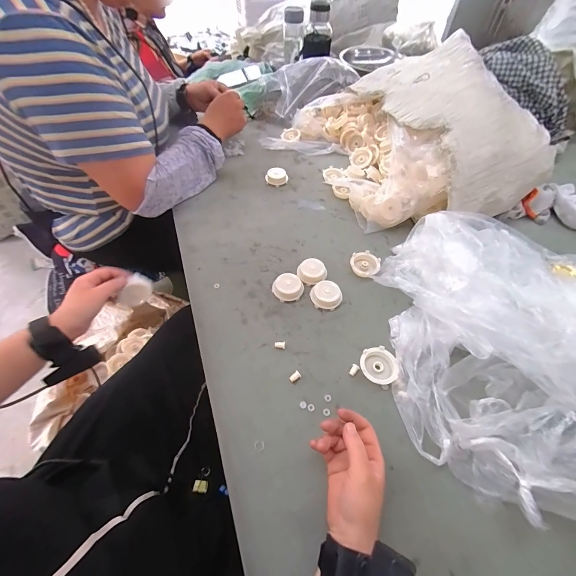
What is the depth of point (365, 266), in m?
0.526
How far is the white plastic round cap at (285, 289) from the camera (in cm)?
49.2
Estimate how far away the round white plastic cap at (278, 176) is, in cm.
69.0
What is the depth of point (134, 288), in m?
0.479
